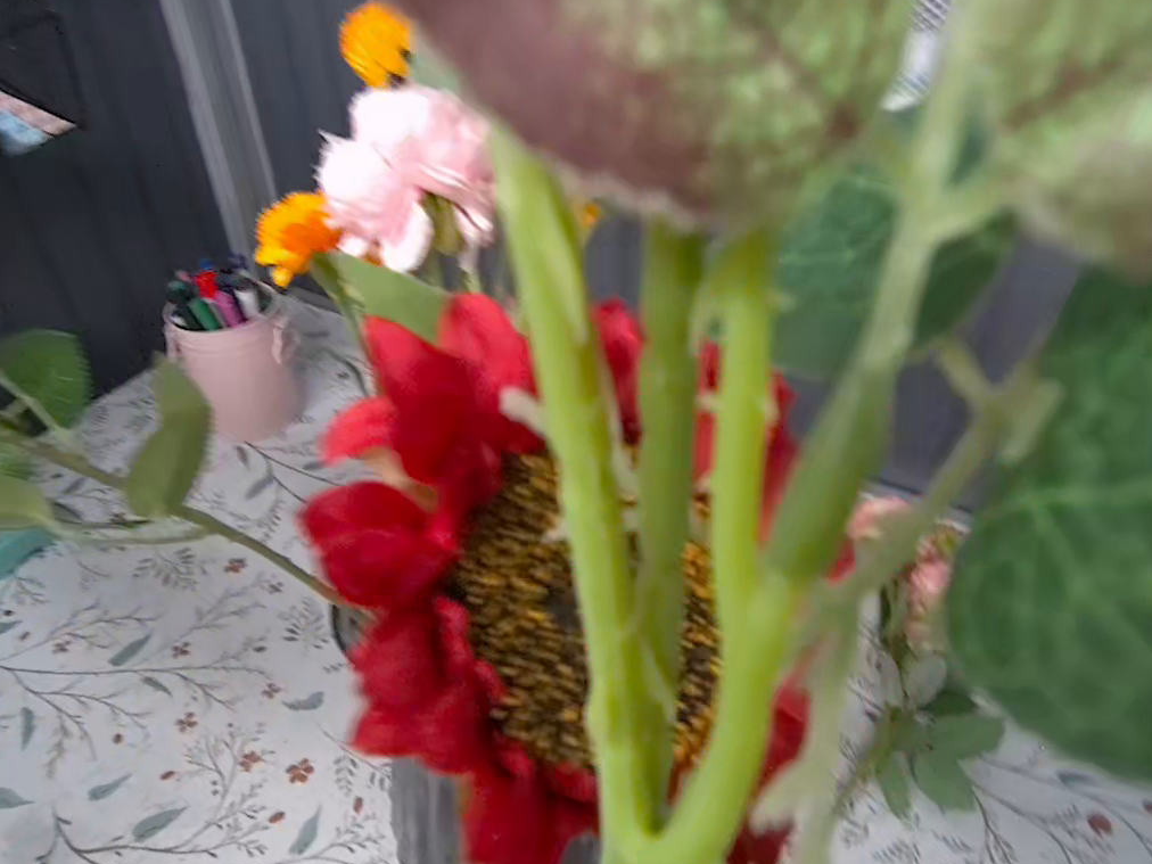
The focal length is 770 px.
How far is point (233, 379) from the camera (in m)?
0.71
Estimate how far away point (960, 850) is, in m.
0.49
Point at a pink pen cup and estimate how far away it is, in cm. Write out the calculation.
Pixel: (237, 361)
Edge pixels: (225, 329), (255, 441)
Apparent size = sqrt((255 - 225)^2 + (441 - 329)^2) = 116 px
Actual size: about 10.9 cm
Depth = focal length * actual size / apparent size = 770 * 10.9 / 116 = 72.4 cm
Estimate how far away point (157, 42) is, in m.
0.79
